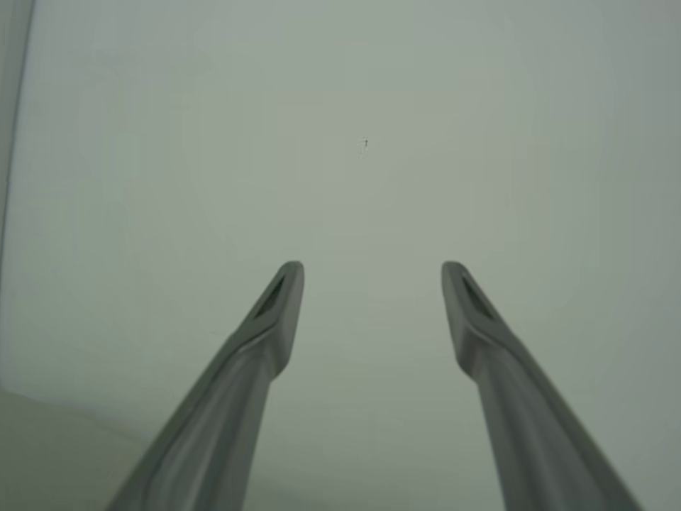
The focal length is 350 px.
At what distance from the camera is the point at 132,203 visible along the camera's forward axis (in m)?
0.641

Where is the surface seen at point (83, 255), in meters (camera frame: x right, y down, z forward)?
(-0.507, 0.001, 0.711)

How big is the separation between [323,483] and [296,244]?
0.398 metres

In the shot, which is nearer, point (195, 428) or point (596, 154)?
point (195, 428)

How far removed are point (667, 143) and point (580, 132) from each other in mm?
116

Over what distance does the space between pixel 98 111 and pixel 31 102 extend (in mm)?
209

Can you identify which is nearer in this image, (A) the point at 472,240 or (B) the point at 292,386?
(A) the point at 472,240

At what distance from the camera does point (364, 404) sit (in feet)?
1.808

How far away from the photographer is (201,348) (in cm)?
64.2

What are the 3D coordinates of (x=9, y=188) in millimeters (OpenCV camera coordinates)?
(-724, -147, 779)

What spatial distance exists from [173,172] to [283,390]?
1.376 feet

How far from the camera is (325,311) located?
0.571 m

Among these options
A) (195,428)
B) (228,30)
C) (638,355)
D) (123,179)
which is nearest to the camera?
(195,428)

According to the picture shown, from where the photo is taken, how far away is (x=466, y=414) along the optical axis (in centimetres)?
50.5

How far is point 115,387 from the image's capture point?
0.707 metres

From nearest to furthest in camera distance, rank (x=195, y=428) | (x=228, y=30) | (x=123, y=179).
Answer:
(x=195, y=428)
(x=228, y=30)
(x=123, y=179)

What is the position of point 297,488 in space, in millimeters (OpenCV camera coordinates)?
(-70, 380, 567)

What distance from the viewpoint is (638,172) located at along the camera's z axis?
0.434 metres

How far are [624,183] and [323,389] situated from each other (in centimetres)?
54.2

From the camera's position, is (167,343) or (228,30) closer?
(228,30)

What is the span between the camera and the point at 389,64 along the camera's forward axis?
1.674 feet

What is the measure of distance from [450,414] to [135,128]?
27.51 inches

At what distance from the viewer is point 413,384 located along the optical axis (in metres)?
0.528
